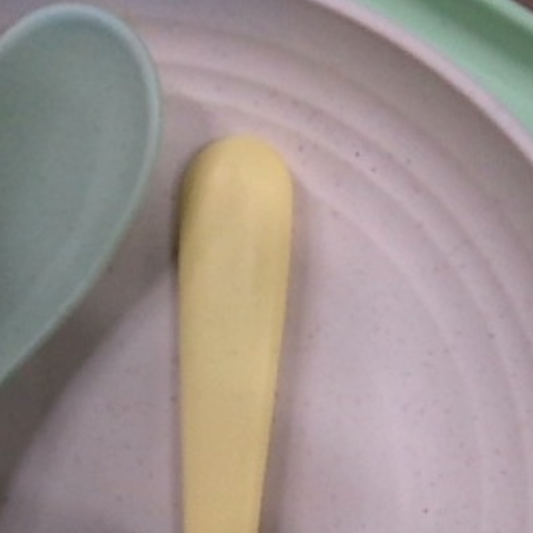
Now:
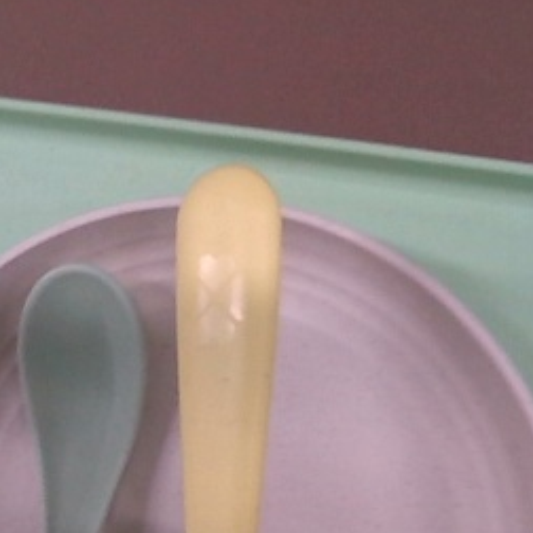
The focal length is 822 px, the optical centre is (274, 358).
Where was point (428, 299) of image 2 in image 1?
out of view
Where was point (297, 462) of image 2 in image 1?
[286, 424]
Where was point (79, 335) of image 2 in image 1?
[56, 123]
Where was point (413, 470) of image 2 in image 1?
[438, 493]
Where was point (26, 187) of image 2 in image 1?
out of view
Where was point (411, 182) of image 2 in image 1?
out of view
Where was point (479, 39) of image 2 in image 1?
out of view
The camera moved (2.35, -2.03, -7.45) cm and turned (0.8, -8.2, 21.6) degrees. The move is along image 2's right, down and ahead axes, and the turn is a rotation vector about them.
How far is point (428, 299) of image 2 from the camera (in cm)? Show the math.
In image 1: out of view, so can't triangulate
Depth ≈ 20.8 cm
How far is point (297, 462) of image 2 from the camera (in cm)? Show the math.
In image 1: (286, 424)
Lens distortion: small
Without the rotation = (286, 424) rotated by (-0.8, 8.2, -21.6) degrees = (428, 405)
Parallax in x = 428 − 297 = 131 px
Pixels from centre = 428 − 274 = 154 px
Depth = (focal length × move right − pixels from centre × move ahead) ÷ parallax = (822 × 2.35 − 154 × (-7.45)) ÷ 131 = (1931.7 − (-1147.3)) ÷ 131 = 3079 ÷ 131 = 23.5 cm
